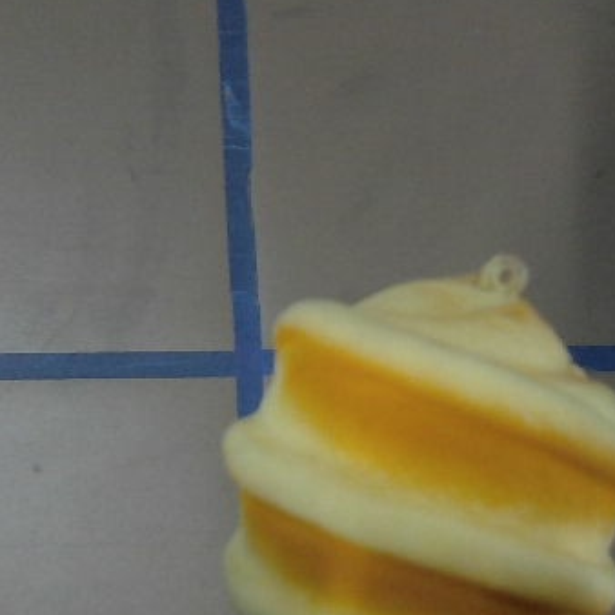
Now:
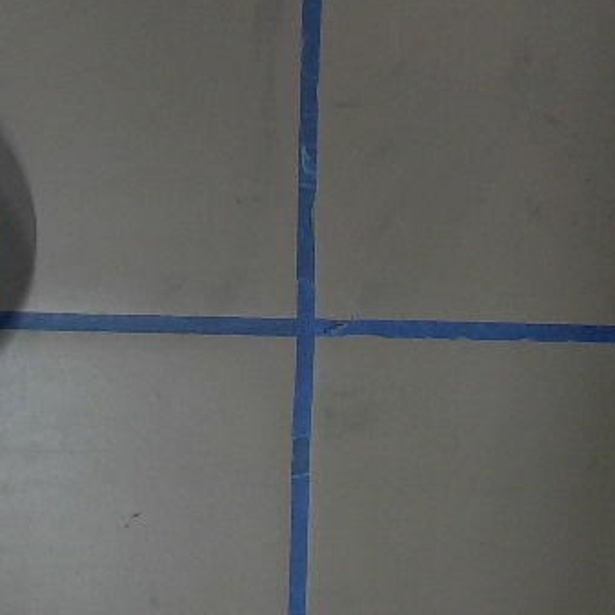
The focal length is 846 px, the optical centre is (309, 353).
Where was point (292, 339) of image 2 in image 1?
[228, 381]
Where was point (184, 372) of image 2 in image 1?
[71, 433]
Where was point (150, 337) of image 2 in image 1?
[15, 386]
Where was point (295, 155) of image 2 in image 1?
[216, 98]
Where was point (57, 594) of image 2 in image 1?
out of view
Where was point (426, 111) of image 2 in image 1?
[424, 17]
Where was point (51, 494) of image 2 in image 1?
out of view
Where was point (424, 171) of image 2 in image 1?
[423, 116]
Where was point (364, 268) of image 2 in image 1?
[333, 271]
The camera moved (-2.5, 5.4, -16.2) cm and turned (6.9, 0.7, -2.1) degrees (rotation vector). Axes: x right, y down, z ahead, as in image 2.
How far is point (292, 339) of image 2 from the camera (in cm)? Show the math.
Same point in image 1: (228, 381)
Lens distortion: small
With the camera's turn undone = (228, 381) rotated by (-6.9, -0.7, 2.1) degrees = (214, 481)
Disparity in y = 481 - 339 = 142 px
Pixels from centre = 481 - 353 = 128 px
Depth = (focal length × move down - pixels from centre × move ahead) / disparity = (846 × 5.4 - 128 × (-16.2)) / 142 = (4568.4 - (-2073.6)) / 142 = 6642 / 142 = 46.8 cm
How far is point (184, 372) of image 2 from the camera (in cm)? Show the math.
Same point in image 1: (71, 433)
Lens distortion: small
With the camera's turn undone = (71, 433) rotated by (-6.9, -0.7, 2.1) degrees = (51, 529)
Disparity in y = 529 - 372 = 157 px
Pixels from centre = 529 - 353 = 176 px
Depth = (focal length × move down - pixels from centre × move ahead) / disparity = (846 × 5.4 - 176 × (-16.2)) / 157 = (4568.4 - (-2851.2)) / 157 = 7419.6 / 157 = 47.3 cm
